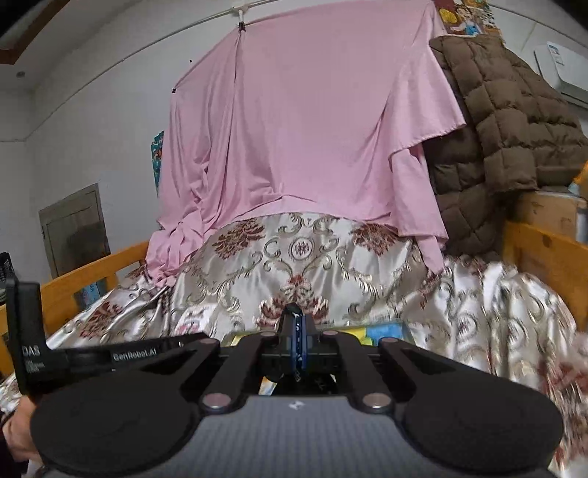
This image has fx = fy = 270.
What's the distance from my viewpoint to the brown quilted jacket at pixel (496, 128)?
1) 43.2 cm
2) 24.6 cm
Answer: 1)
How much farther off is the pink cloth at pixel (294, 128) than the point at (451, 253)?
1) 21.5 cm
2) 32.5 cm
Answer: 2)
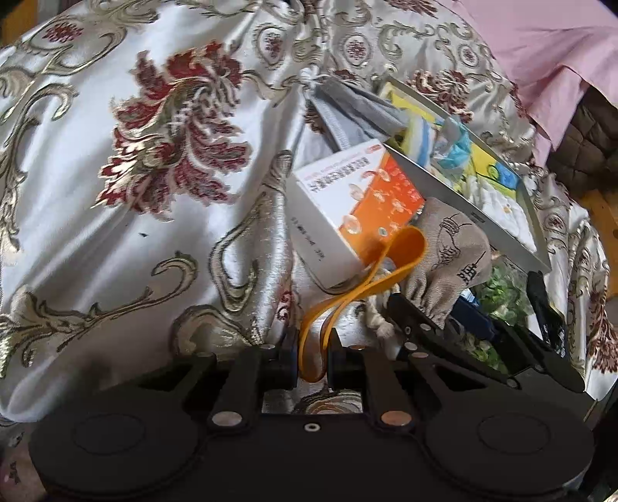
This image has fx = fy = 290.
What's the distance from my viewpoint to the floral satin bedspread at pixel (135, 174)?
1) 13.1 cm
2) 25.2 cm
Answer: 1)
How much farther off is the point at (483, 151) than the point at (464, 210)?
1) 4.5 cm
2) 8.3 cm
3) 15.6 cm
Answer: 3)
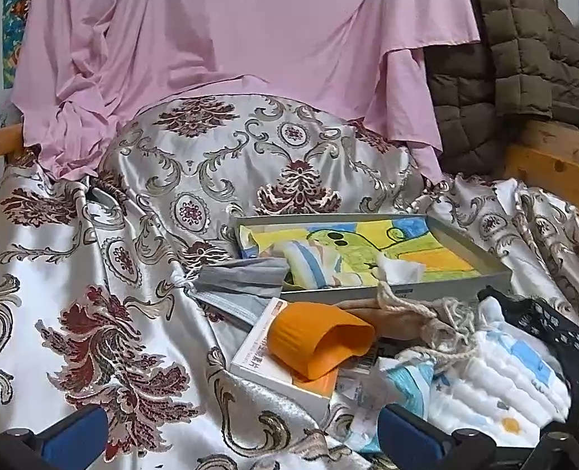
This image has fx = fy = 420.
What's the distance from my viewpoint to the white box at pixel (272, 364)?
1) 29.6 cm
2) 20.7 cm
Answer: 1)
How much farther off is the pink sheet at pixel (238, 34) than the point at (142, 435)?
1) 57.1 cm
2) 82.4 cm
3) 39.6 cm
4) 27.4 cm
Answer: 2)
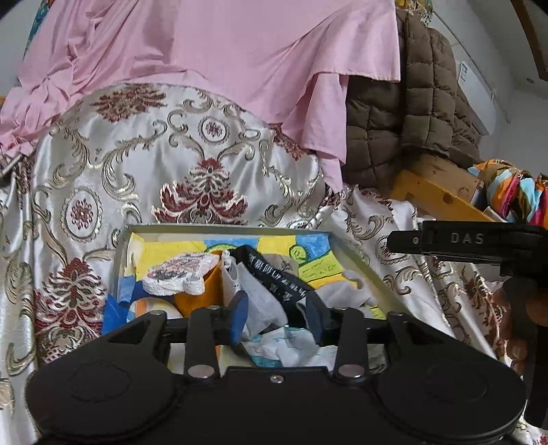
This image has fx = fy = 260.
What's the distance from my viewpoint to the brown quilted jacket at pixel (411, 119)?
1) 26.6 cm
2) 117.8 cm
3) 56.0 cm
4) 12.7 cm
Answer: 3)
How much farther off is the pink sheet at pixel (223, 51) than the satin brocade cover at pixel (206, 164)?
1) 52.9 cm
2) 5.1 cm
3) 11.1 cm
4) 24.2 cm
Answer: 4)
